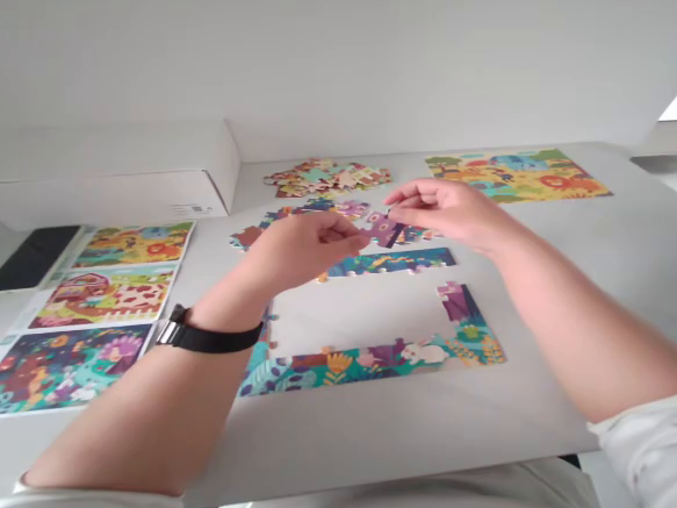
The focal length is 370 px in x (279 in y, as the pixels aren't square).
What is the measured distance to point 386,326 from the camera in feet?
1.52

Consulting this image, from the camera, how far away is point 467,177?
710mm

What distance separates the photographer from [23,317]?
1.776 ft

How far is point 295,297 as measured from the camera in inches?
20.28

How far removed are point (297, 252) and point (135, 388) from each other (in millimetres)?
174

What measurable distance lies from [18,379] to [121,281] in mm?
175

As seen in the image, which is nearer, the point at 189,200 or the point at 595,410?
the point at 595,410

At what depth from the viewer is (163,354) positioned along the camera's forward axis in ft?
0.98

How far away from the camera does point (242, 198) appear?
0.70 meters

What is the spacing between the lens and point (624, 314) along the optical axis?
0.30 metres

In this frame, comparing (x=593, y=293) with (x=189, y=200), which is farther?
(x=189, y=200)

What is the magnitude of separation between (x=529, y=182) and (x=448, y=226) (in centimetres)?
46.1

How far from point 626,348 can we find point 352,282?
322 mm

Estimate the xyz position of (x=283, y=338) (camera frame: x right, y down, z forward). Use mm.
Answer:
(-64, 136, 468)

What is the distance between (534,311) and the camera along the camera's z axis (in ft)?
1.10

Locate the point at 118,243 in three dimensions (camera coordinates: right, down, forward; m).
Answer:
(-0.350, -0.025, 0.625)

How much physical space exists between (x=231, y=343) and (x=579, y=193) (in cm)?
68.4

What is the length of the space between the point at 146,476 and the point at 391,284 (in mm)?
345

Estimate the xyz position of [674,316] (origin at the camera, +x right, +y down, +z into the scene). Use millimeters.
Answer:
(480, 118, 486)

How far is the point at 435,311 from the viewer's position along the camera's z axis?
0.47 metres
